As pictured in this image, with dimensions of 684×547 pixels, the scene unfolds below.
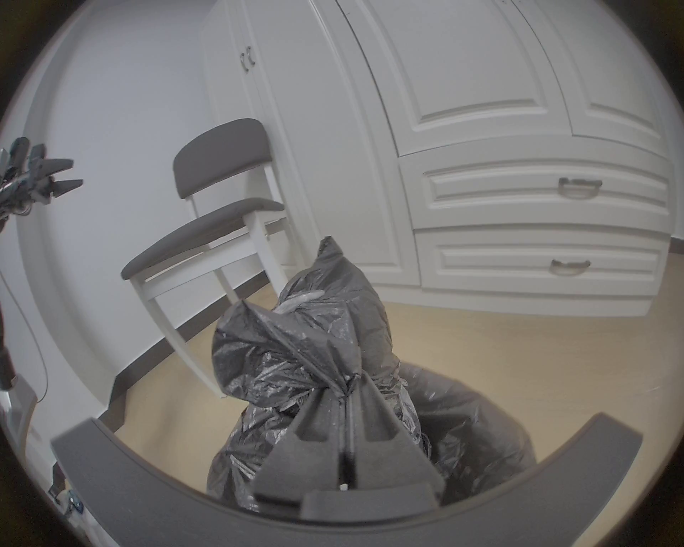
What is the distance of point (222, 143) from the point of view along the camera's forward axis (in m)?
0.50

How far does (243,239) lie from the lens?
0.30 meters

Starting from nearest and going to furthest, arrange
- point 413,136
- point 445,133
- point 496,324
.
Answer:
point 445,133 → point 413,136 → point 496,324

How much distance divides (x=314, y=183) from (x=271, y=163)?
19.1 centimetres

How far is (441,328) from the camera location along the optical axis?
466 mm

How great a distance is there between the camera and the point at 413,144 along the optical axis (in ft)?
1.14

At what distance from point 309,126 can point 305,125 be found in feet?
0.05

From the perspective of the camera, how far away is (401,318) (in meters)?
0.56

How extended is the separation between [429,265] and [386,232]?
15.1cm

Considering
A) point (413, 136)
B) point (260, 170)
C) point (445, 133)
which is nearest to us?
point (445, 133)

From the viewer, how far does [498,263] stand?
1.198ft

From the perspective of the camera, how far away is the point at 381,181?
43.9cm

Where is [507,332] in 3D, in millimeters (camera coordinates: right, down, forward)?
(423, 150, 363)

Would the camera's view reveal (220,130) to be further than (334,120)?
Yes

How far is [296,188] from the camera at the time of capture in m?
0.61

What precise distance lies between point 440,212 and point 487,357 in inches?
14.02

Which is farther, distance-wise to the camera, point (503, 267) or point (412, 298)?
point (412, 298)

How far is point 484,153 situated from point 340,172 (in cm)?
36.7

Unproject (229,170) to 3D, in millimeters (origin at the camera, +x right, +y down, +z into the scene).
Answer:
(-396, -365, 537)

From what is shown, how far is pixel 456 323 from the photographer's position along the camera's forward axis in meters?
0.46

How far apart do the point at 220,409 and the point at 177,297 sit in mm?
697

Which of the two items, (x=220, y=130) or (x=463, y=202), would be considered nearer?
(x=463, y=202)

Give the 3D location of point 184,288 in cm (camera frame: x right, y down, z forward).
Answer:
(-84.7, 7.9, 80.4)
